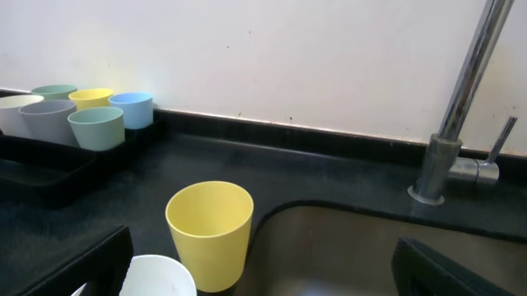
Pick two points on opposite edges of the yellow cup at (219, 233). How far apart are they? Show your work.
Physical span ≈ 6.6 cm
Edge pixels: (176, 247), (250, 224)
Apparent span = √((250 - 176)² + (247 - 224)²) = 77 px
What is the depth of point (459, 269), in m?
0.070
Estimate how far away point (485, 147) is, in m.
0.450
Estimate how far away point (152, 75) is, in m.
0.534
